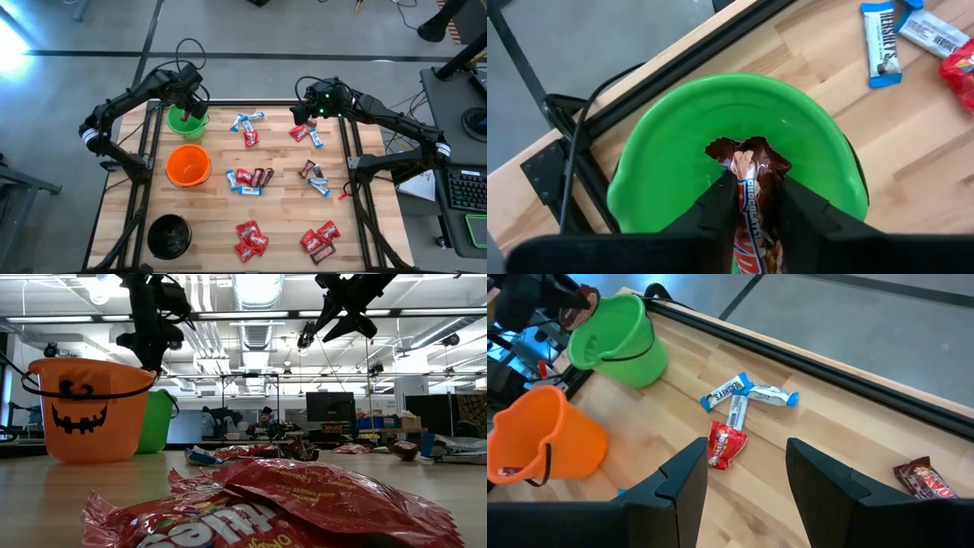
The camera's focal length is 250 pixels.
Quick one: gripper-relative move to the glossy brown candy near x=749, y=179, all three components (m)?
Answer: In gripper coordinates, the offset from the fingertips to the glossy brown candy near x=749, y=179 is 0.004 m left, 0.010 m up and 0.015 m back.
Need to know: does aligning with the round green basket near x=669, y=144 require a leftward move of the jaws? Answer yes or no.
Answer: yes
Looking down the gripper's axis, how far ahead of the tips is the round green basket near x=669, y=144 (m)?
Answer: The fingertips would come level with the round green basket near x=669, y=144 after a forward move of 0.099 m.
